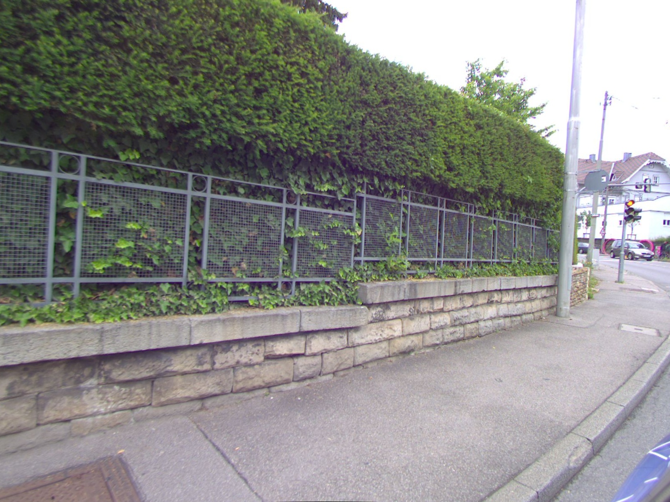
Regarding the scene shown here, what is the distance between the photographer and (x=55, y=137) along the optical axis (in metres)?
2.72

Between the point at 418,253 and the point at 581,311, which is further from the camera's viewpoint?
the point at 581,311

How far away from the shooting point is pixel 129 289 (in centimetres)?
290

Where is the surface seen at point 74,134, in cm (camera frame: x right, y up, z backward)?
(-173, 74, -272)

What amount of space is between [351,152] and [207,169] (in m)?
1.45

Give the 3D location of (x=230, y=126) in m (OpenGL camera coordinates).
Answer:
(-0.80, 0.91, -3.15)

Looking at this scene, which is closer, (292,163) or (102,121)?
(102,121)

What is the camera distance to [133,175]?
297cm

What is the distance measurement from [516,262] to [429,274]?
2.78 meters

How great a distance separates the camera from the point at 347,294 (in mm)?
4131

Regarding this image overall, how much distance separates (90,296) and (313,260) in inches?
74.6

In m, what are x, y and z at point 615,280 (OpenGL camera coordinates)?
(10.74, -1.08, -16.10)

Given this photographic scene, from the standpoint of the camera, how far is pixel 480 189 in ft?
20.2

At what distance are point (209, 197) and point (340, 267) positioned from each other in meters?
1.47

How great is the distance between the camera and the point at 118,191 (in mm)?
2832

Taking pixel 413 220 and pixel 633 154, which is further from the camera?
pixel 633 154

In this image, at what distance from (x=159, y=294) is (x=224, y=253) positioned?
61cm

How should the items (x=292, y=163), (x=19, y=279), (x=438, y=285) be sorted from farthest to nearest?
(x=438, y=285), (x=292, y=163), (x=19, y=279)

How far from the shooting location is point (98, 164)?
111 inches

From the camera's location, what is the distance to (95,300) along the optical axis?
8.96ft

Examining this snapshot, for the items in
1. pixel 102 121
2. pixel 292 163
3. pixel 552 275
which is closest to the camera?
pixel 102 121

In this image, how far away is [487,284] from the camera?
605 cm

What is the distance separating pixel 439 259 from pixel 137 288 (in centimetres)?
392
